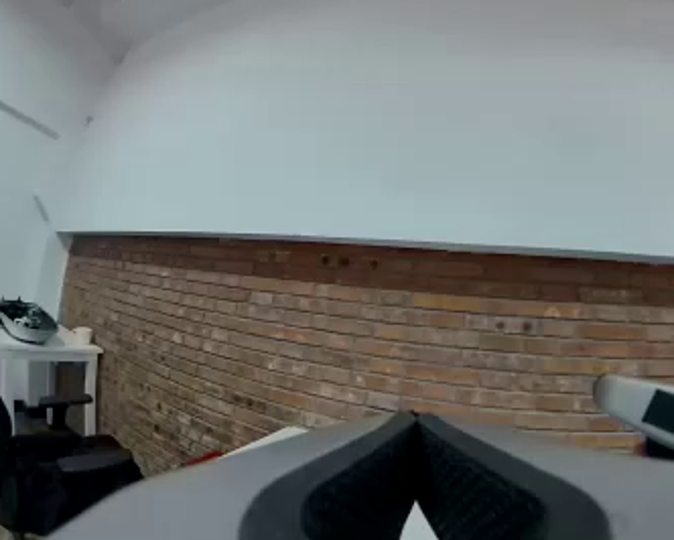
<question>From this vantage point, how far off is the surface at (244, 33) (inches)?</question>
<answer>61.9 inches</answer>
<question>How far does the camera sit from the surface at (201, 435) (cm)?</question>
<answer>128.4 centimeters</answer>
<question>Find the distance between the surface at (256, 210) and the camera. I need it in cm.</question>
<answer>118.8 centimeters</answer>
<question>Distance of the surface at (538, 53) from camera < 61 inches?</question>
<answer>yes</answer>
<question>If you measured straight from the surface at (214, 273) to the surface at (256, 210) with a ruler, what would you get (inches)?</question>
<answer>16.4 inches</answer>
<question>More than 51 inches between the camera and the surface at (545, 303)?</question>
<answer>no</answer>
